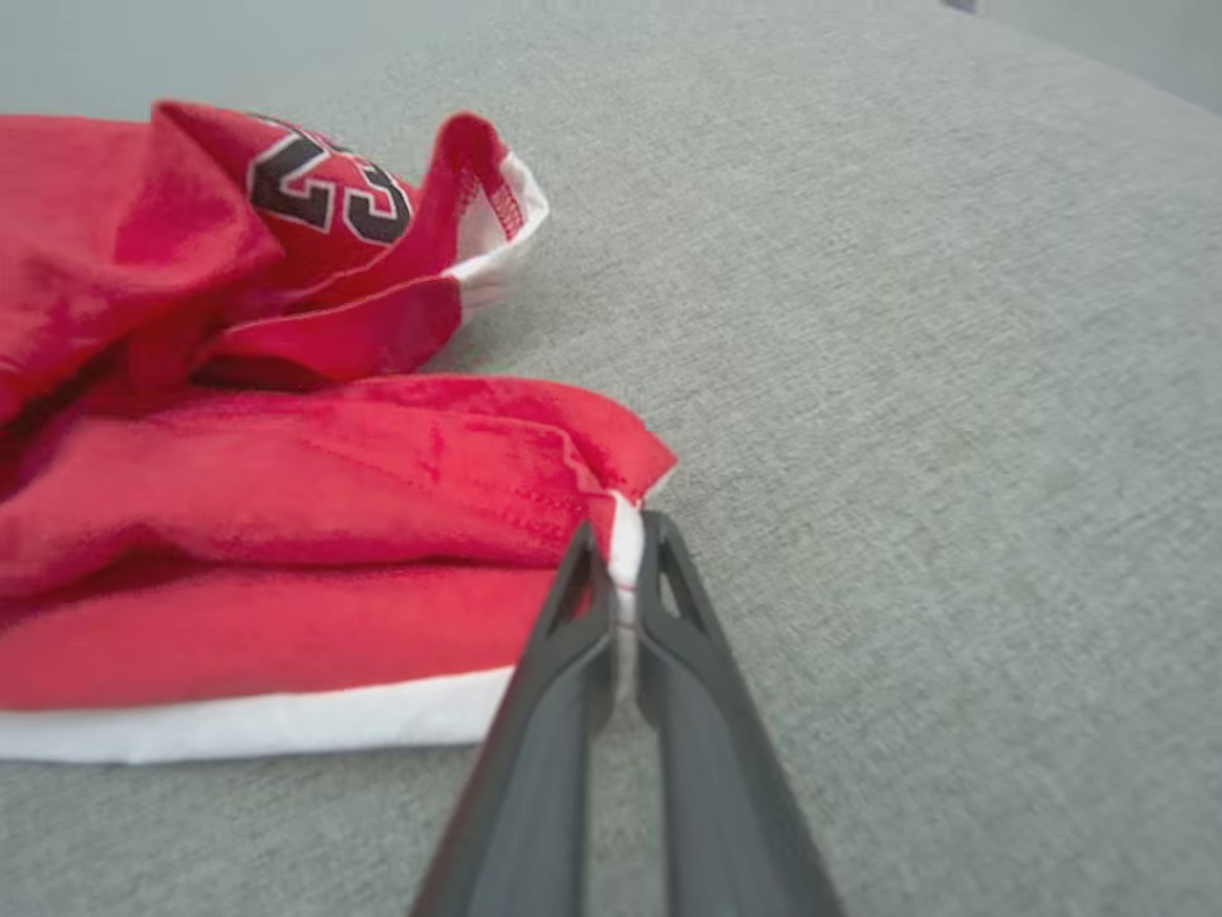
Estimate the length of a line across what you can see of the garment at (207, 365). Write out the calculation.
Real size: about 12.0 cm
Opposite edges: (207, 108), (207, 756)
Size in the image = 756 - 108 = 648 px
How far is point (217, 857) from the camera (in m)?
0.11
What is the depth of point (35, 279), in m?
0.12
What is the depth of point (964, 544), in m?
0.12
